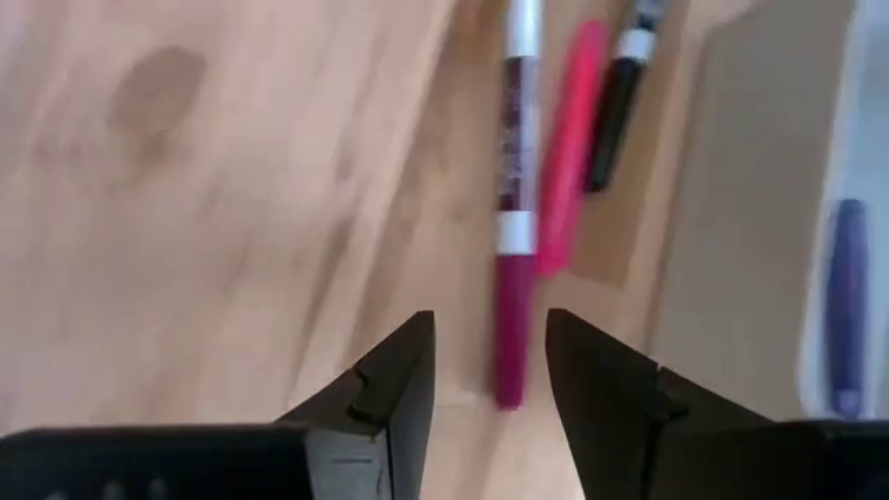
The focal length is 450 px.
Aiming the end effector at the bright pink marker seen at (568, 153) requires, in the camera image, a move up.
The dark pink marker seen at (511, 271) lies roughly 2.9 cm from the fingertips.
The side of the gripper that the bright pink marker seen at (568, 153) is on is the right.
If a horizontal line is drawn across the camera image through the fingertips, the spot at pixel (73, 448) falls below it.
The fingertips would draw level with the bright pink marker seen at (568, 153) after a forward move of 5.2 cm.
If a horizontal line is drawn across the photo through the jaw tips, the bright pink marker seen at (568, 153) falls above it.
